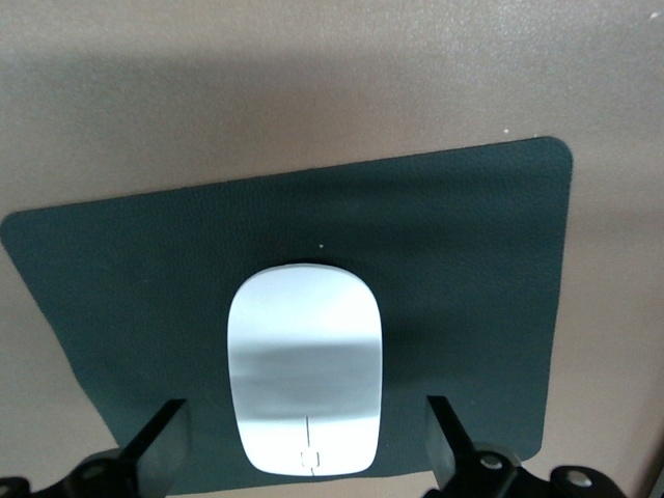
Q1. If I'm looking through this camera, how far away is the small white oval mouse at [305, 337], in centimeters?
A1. About 15.0 cm.

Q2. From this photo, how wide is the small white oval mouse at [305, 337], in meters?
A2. Around 0.059 m, I'd say.

